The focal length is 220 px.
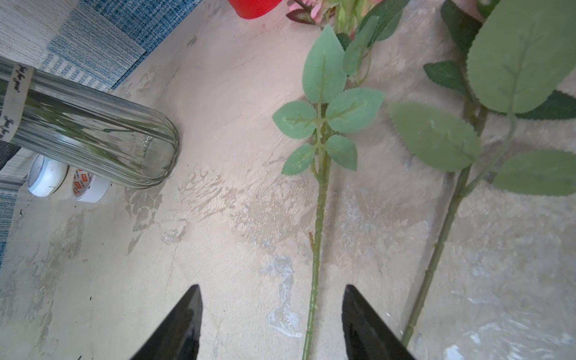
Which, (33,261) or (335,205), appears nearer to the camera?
(335,205)

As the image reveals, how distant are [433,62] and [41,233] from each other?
2.453ft

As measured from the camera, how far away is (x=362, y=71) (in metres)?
0.20

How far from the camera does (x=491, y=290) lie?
0.13 metres

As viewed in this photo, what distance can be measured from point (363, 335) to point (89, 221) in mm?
483

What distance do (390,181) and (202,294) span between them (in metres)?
0.21

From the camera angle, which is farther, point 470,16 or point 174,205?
point 174,205

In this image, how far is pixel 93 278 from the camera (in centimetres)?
32.5

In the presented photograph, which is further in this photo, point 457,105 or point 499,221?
point 457,105

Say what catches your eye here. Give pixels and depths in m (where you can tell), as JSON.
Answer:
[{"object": "paper band", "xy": [16, 101]}, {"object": "white tape roll", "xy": [88, 187], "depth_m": 0.351}, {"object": "clear ribbed glass vase", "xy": [115, 144]}]

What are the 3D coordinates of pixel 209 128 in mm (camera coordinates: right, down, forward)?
(-104, -64, 281)

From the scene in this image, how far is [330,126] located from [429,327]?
14.3 centimetres

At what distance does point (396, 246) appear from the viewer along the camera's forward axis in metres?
0.16

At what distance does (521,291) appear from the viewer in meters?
0.13

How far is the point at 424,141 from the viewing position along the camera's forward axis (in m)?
0.15

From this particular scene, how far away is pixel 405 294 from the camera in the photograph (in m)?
0.15

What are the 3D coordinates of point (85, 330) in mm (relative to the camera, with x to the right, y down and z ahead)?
(-296, 205, 305)

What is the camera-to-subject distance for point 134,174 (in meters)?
0.27
